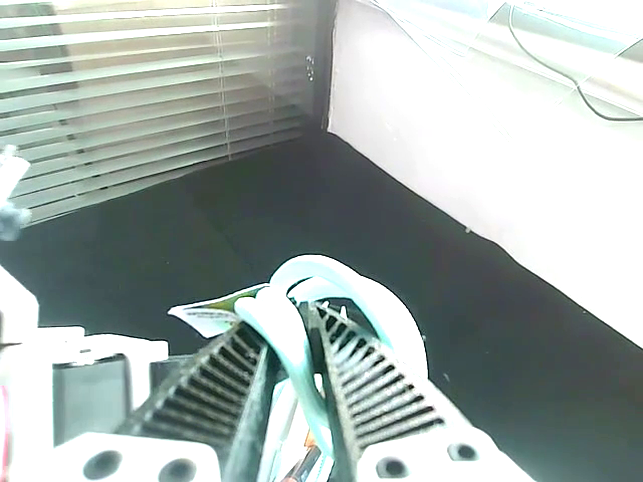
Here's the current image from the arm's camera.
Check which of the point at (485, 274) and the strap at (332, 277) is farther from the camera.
The point at (485, 274)
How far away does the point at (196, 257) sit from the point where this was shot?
58.7 centimeters
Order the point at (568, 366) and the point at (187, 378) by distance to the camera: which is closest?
The point at (187, 378)
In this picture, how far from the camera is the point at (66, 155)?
61.6 centimeters
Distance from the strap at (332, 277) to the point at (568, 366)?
46.6 centimeters
